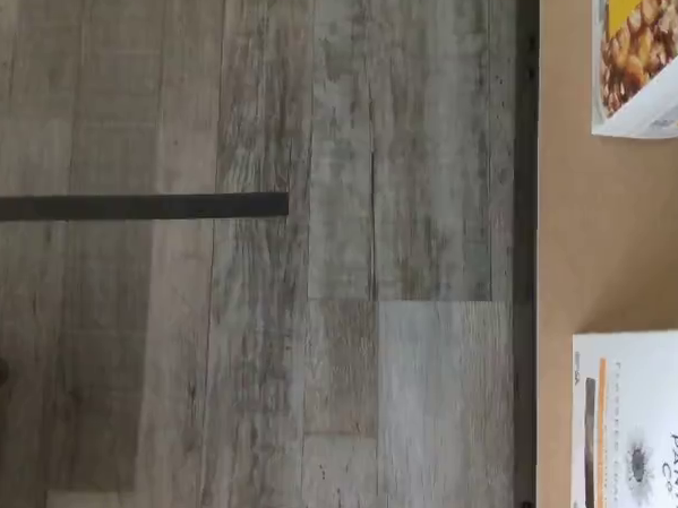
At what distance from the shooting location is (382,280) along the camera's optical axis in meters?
0.500

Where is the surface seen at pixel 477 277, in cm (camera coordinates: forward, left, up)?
(49.7, -10.1, -1.7)

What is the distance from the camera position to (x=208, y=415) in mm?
494

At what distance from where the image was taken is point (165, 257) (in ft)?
1.683

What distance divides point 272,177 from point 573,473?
28.9cm

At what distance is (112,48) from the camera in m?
0.539

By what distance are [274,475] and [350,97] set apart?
28.3 centimetres

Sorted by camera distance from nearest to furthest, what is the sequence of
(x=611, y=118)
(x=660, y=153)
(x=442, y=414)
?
(x=611, y=118) → (x=660, y=153) → (x=442, y=414)

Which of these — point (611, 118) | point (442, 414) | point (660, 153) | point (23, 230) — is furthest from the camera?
point (23, 230)

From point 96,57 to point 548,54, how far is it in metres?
0.338

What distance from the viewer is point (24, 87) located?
1.768 ft

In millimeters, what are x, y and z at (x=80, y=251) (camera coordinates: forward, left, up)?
(518, 193, 2)

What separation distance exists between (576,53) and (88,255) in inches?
14.63

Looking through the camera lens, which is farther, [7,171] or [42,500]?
[7,171]

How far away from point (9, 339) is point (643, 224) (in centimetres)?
44.8

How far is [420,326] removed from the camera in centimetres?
49.4

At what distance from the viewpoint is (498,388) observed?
485mm

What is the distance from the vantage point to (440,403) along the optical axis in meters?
0.486

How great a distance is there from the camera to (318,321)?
498 mm

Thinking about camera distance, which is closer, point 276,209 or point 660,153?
point 660,153

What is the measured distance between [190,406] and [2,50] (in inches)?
12.43

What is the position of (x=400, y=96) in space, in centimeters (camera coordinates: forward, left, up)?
(51.8, -4.6, 11.9)

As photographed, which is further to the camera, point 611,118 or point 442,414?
point 442,414
